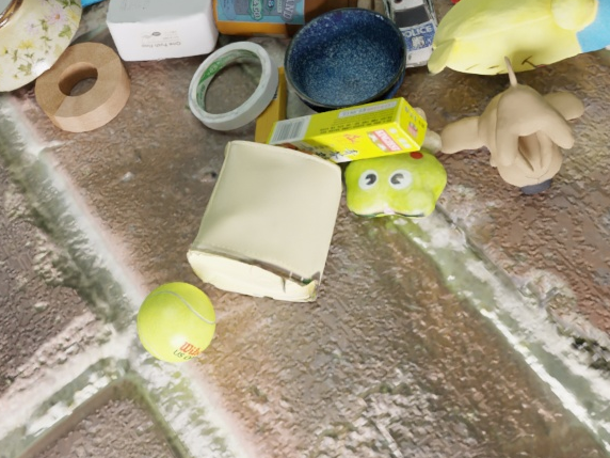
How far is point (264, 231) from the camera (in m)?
0.801
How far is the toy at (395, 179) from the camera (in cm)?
86.5
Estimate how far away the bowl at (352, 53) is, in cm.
91.8
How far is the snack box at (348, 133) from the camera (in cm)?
85.8
